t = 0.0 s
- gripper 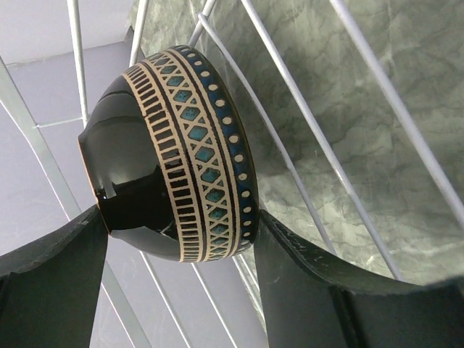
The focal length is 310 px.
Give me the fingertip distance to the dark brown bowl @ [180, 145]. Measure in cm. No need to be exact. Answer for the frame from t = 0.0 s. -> Approximately 5 cm.
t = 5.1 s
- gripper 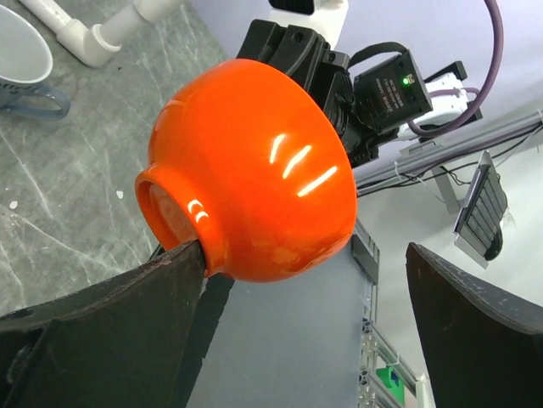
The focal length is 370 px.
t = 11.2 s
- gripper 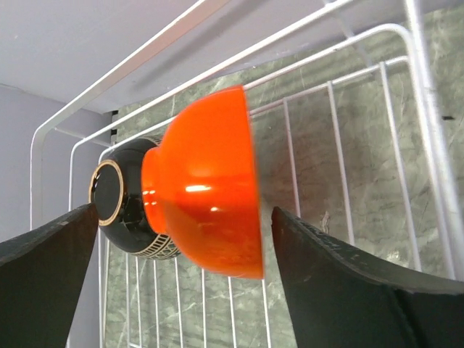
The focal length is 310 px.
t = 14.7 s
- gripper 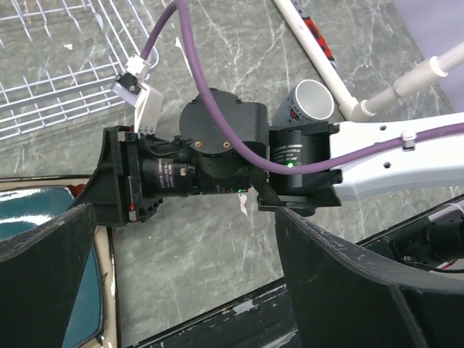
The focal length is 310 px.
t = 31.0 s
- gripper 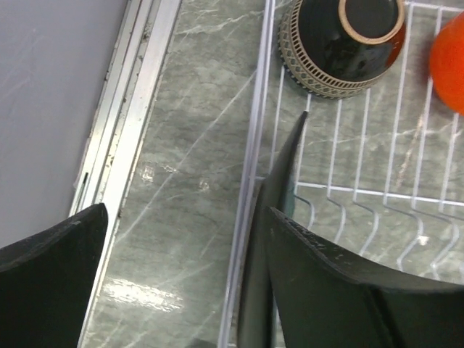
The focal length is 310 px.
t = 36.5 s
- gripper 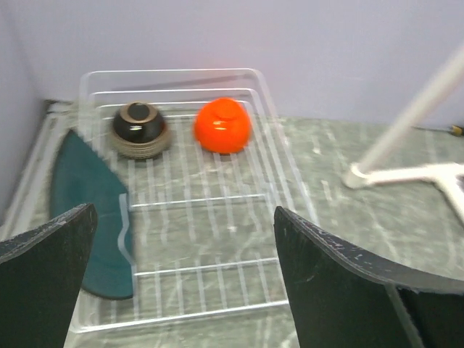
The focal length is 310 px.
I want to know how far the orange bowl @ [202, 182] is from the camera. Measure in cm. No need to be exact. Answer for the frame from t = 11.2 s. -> Approximately 13 cm.
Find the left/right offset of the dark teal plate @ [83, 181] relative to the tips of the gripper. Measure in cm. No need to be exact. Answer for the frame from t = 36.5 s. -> Left by 13 cm.
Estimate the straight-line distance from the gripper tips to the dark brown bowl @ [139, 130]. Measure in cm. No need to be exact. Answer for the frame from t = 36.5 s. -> Approximately 38 cm.
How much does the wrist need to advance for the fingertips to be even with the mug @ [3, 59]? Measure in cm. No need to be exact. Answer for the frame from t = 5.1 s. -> Approximately 20 cm.
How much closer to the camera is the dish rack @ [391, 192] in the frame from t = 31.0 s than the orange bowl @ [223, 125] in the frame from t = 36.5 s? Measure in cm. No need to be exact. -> 20 cm.
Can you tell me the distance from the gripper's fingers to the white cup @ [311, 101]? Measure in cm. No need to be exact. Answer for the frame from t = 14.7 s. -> Approximately 41 cm.
